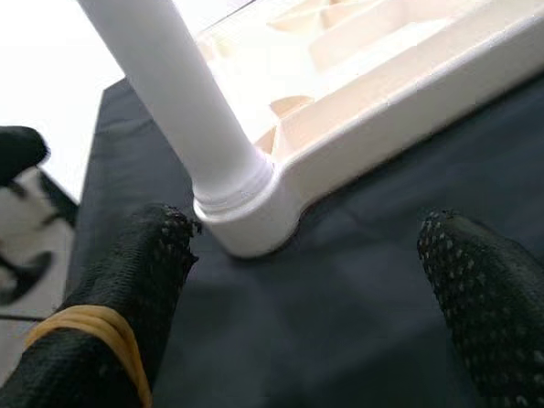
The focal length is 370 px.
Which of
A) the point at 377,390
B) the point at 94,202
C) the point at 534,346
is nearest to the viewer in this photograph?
the point at 534,346

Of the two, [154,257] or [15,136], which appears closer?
[154,257]

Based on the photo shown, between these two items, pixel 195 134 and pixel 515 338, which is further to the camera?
pixel 195 134

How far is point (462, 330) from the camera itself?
7.8 cm

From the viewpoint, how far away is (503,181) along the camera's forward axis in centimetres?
17.5

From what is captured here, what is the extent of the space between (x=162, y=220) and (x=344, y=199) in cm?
14.2

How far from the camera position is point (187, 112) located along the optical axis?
0.157 metres

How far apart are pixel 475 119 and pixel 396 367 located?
0.144m

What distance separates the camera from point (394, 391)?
0.444 ft

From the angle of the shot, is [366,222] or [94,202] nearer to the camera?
[366,222]

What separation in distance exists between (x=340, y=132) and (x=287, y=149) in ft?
0.112

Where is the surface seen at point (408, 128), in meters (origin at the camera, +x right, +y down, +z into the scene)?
(0.074, -0.041, 0.198)

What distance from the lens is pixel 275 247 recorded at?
0.658 feet

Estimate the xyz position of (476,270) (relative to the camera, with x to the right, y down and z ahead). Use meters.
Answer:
(0.042, 0.013, 0.074)

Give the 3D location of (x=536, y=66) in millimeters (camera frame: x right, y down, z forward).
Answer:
(143, -75, 198)

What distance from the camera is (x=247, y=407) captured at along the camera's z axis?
147mm

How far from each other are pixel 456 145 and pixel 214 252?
15.1cm

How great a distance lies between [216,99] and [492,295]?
4.98 inches

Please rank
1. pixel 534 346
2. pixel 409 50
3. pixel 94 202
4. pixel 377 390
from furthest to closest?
pixel 94 202
pixel 409 50
pixel 377 390
pixel 534 346

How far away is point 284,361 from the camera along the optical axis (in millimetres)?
158

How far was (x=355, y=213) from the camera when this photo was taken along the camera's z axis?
0.654ft

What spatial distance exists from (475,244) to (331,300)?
0.337ft

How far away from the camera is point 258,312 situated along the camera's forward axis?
182mm
